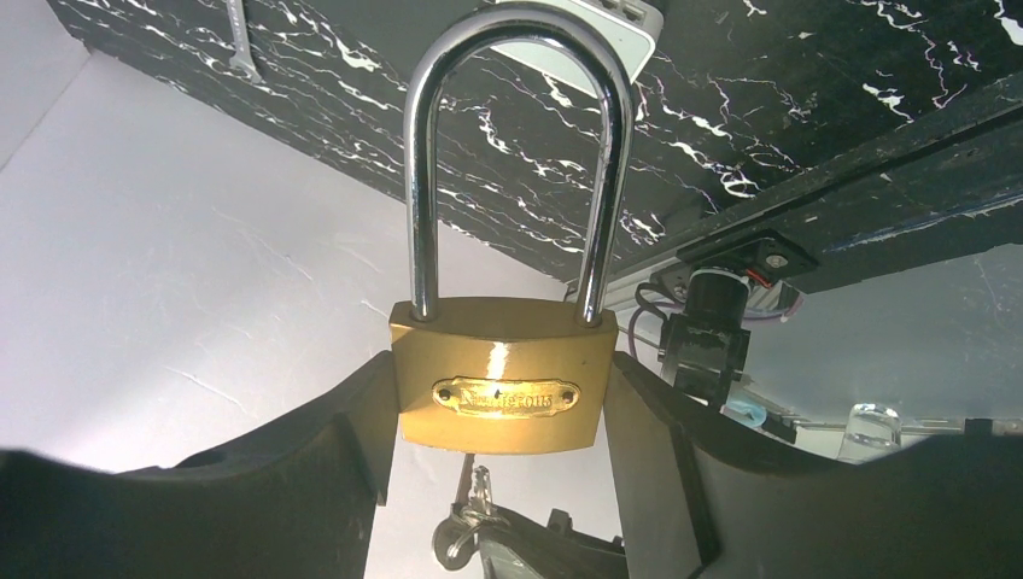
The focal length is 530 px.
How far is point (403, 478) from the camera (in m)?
0.728
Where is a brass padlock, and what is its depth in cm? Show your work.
Position in the image: (502, 358)
Edges: (409, 220), (612, 236)
Apparent span = sqrt((612 - 409)**2 + (236 - 220)**2) = 204 px
Actual span ~ 4.6 cm
Distance = focal length * actual span / apparent span = 530 * 4.6 / 204 = 12.0 cm
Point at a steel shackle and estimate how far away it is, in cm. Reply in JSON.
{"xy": [467, 39], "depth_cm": 9.7}
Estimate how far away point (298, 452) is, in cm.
7.7
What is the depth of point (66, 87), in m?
0.670
